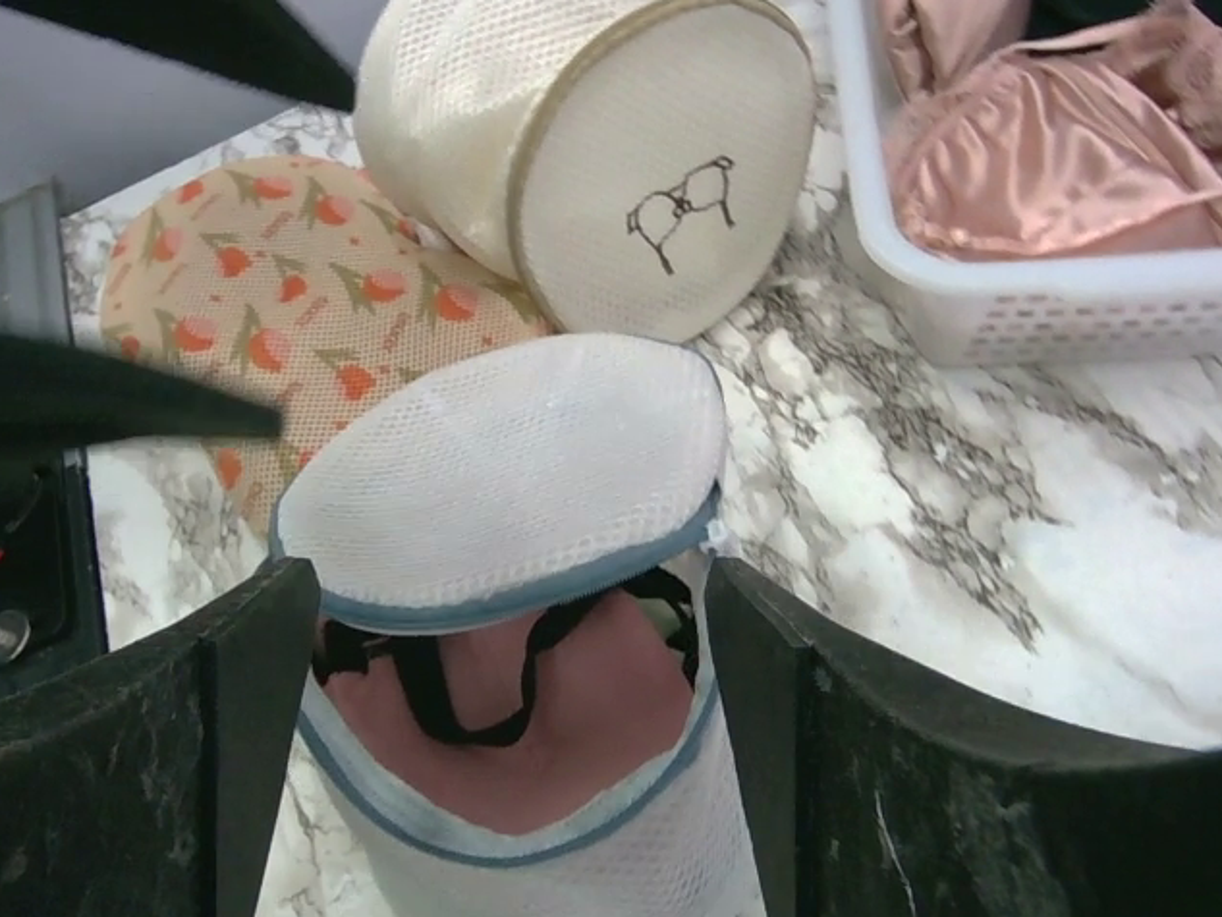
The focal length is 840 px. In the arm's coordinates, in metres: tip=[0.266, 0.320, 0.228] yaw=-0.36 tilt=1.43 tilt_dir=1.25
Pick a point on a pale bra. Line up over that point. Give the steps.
Pale bra: pixel (1114, 143)
Spot straight below the gripper: (639, 794)
Error right in the picture: about 0.231 m
Error up in the picture: about 0.245 m
Picture right, in the arm's axes = (cos(yaw), sin(yaw)) = (cos(-0.36), sin(-0.36)) = (0.936, -0.352)
Picture up, in the arm's axes = (-sin(yaw), cos(yaw)) = (0.352, 0.936)
Move = error right * picture right + error up * picture up = 0.231 * (0.936, -0.352) + 0.245 * (0.352, 0.936) = (0.302, 0.148) m
Goal = tip + move = (0.266, 0.320) + (0.302, 0.148) = (0.568, 0.468) m
Distance to move = sqrt(0.302^2 + 0.148^2) = 0.336 m
Lined up before the move (within 0.02 m)? 0.336 >= 0.02, so no
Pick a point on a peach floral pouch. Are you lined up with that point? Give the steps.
Peach floral pouch: pixel (280, 290)
Spot straight below the gripper: (639, 794)
Error right in the picture: about -0.172 m
Error up in the picture: about 0.259 m
Picture right, in the arm's axes = (cos(yaw), sin(yaw)) = (cos(-0.36), sin(-0.36)) = (0.936, -0.352)
Picture up, in the arm's axes = (-sin(yaw), cos(yaw)) = (0.352, 0.936)
Move = error right * picture right + error up * picture up = -0.172 * (0.936, -0.352) + 0.259 * (0.352, 0.936) = (-0.070, 0.303) m
Goal = tip + move = (0.266, 0.320) + (-0.070, 0.303) = (0.196, 0.623) m
Distance to move = sqrt((-0.070)^2 + 0.303^2) = 0.311 m
Lined up (within 0.02 m)? 0.311 >= 0.02, so no
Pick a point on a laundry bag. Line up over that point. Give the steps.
Laundry bag: pixel (587, 126)
Spot straight below the gripper: (639, 794)
Error right in the picture: about 0.009 m (measured in the arm's xy plane; from this camera angle, the point appears left of the landing spot)
Error up in the picture: about 0.234 m
Picture right, in the arm's axes = (cos(yaw), sin(yaw)) = (cos(-0.36), sin(-0.36)) = (0.936, -0.352)
Picture up, in the arm's axes = (-sin(yaw), cos(yaw)) = (0.352, 0.936)
Move = error right * picture right + error up * picture up = 0.009 * (0.936, -0.352) + 0.234 * (0.352, 0.936) = (0.091, 0.216) m
Goal = tip + move = (0.266, 0.320) + (0.091, 0.216) = (0.357, 0.536) m
Distance to move = sqrt(0.091^2 + 0.216^2) = 0.234 m
Lined up before the move (within 0.02 m)? 0.234 >= 0.02, so no
